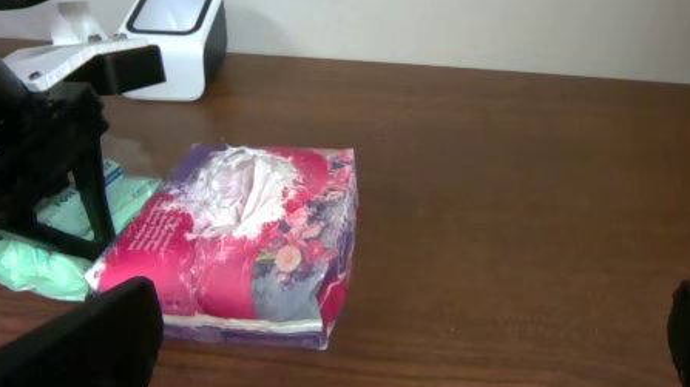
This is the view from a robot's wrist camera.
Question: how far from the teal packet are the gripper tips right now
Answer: ~26.0 centimeters

